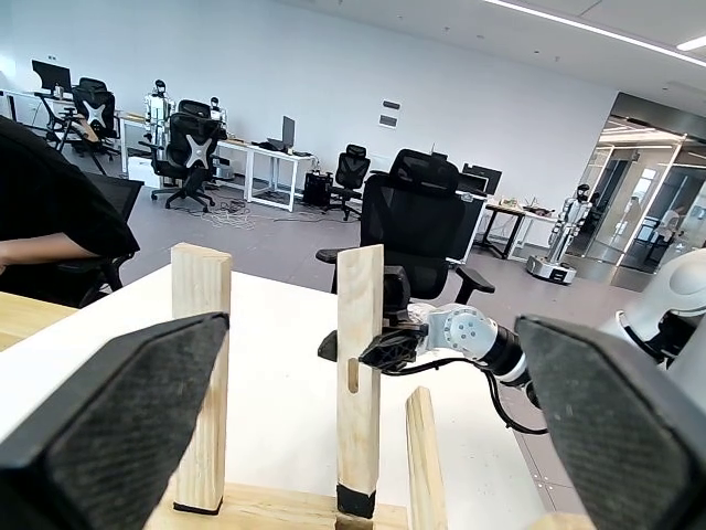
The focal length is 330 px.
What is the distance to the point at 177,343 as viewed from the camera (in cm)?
7.3

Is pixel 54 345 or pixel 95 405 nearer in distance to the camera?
pixel 95 405

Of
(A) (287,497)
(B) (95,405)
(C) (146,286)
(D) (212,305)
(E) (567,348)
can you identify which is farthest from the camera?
(C) (146,286)

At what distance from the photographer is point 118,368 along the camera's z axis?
0.193 ft

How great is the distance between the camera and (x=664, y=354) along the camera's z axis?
36.0 centimetres

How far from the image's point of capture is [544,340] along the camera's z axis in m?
0.081

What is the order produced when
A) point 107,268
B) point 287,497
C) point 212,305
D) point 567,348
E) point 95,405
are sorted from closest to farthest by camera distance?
point 95,405, point 567,348, point 212,305, point 287,497, point 107,268

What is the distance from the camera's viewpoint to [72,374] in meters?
0.058

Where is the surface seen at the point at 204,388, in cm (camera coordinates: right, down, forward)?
(-4.0, 2.4, 8.3)

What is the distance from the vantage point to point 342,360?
283 mm

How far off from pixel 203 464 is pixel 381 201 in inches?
48.76

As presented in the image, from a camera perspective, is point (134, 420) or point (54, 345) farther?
point (54, 345)

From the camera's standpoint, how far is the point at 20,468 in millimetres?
41

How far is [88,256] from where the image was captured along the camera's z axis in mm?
856

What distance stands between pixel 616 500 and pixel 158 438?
84 millimetres

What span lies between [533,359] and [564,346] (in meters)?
0.012

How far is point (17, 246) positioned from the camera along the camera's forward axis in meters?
0.771

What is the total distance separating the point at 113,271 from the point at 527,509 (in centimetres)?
107.1

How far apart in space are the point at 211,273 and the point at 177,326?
0.490ft

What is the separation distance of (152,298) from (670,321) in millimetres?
761

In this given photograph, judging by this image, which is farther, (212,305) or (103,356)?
(212,305)

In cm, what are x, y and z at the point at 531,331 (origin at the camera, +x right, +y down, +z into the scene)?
(4.3, 1.0, 8.7)

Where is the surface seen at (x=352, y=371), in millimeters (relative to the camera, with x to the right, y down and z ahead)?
(-10, 67, 280)
